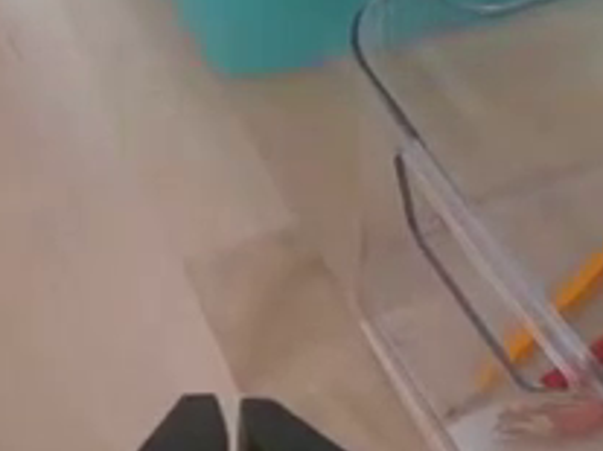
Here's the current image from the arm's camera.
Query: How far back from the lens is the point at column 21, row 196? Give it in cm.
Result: 34.8 cm.
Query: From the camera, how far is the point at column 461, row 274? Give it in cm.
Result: 33.7 cm.
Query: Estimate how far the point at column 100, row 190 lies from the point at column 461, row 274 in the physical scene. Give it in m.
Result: 0.133 m.
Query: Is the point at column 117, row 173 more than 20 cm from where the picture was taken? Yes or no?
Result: Yes.
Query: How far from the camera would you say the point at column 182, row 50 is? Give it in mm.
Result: 402 mm.
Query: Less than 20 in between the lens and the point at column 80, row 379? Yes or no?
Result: Yes.
